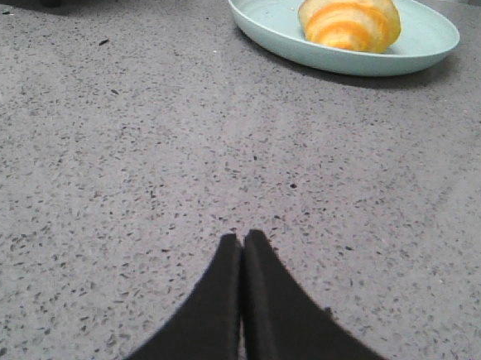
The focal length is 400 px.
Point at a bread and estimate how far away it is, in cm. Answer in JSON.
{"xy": [348, 16], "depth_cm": 30.6}
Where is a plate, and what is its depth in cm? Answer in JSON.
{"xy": [266, 0], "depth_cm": 40.2}
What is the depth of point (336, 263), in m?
0.170
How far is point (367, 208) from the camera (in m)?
0.198
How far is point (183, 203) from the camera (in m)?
0.185
